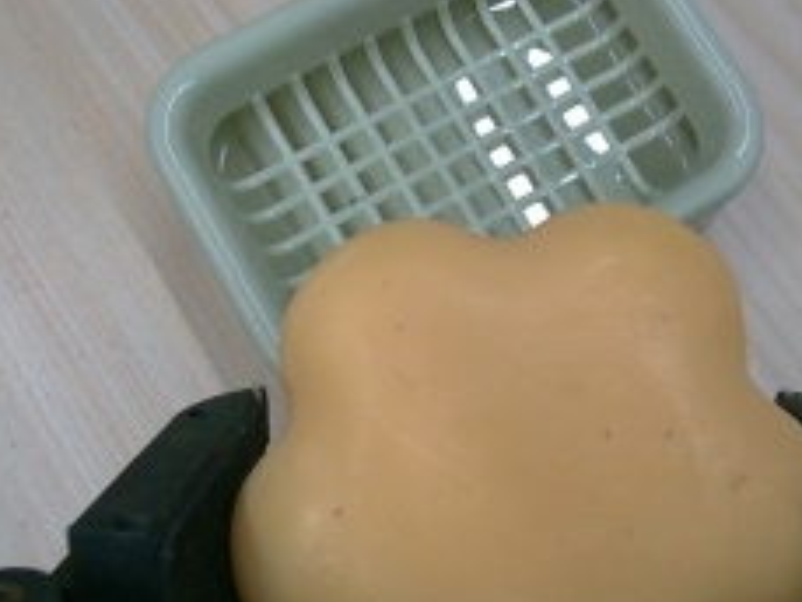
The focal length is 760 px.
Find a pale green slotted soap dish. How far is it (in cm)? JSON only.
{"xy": [474, 99], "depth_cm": 18.6}
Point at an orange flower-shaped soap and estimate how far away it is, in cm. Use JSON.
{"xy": [537, 509], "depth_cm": 7.1}
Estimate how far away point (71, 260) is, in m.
0.186
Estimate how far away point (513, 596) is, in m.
0.069
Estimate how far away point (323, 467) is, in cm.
7.3
